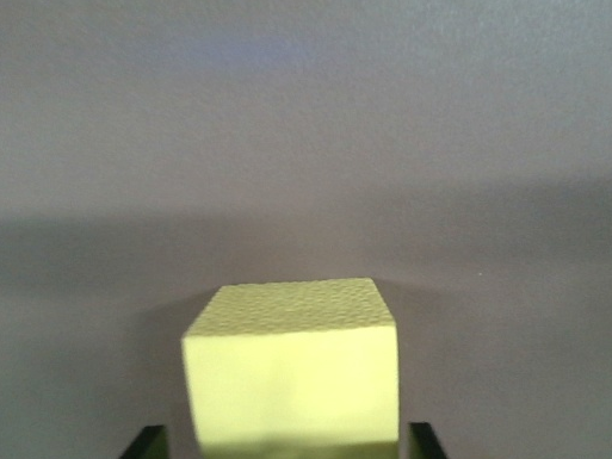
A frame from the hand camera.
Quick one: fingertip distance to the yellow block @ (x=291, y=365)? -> 4.9 centimeters
